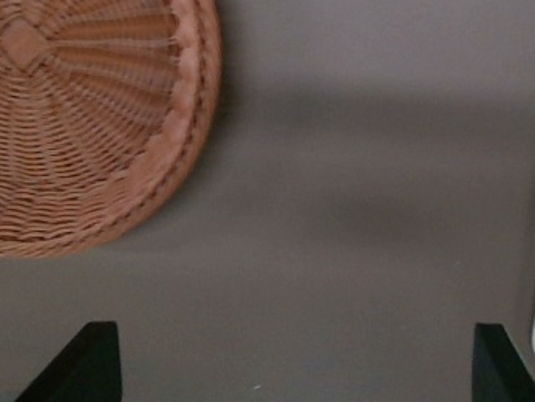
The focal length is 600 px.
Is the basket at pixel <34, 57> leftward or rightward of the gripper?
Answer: Left.
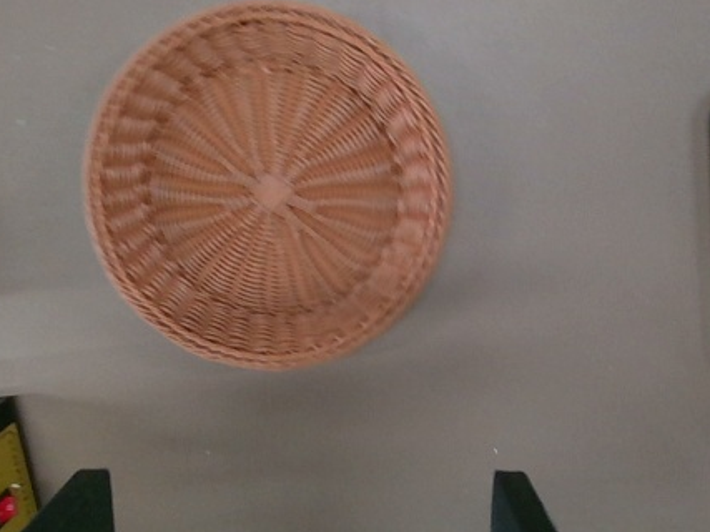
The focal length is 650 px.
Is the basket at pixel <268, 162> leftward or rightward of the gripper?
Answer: Left.
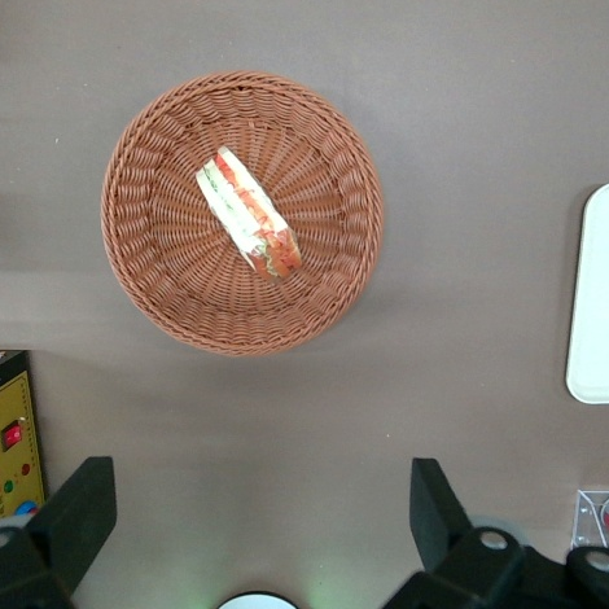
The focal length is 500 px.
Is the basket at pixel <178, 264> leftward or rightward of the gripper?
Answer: Left.
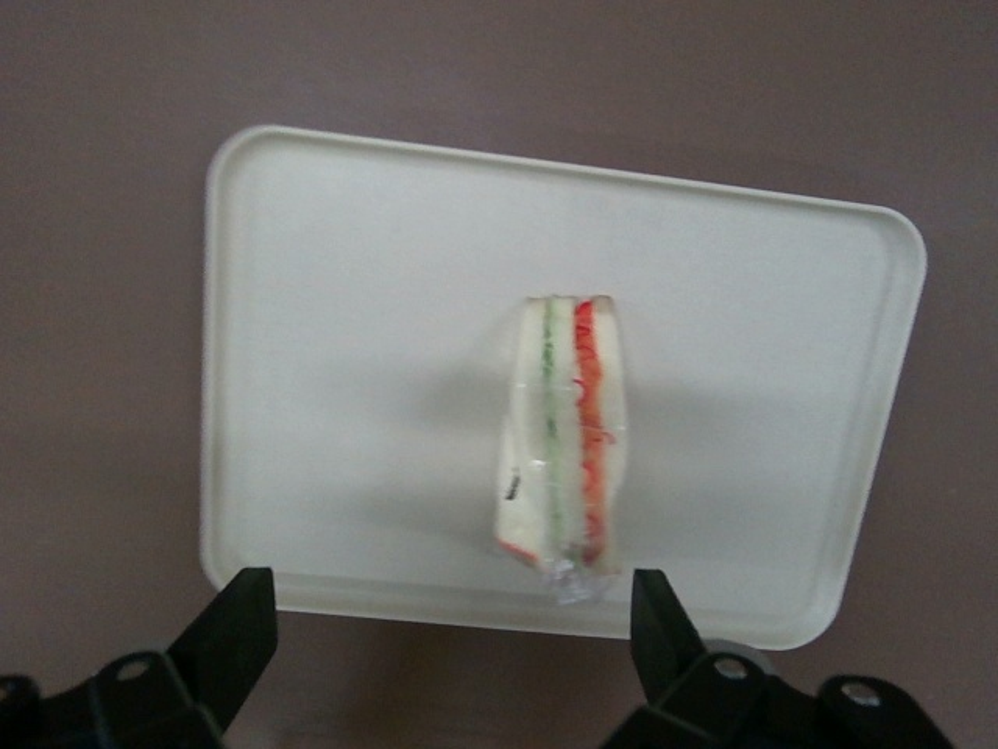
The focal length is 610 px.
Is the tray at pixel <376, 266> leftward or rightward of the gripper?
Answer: Left.
